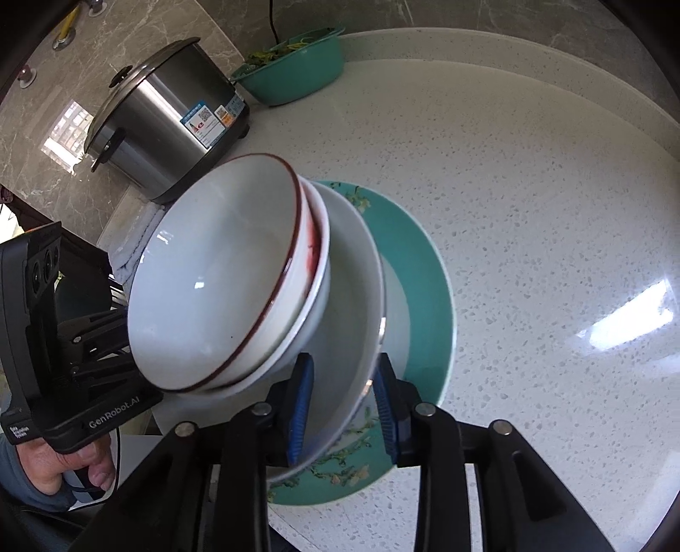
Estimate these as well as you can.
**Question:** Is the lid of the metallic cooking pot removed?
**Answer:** No, the lid is on the pot.

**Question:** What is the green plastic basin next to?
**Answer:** The green plastic basin is next to a metallic cooking pot with a lid.

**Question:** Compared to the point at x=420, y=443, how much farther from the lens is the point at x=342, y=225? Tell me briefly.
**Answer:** by 55 millimeters

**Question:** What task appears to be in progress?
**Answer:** Stacking or unstacking dishes

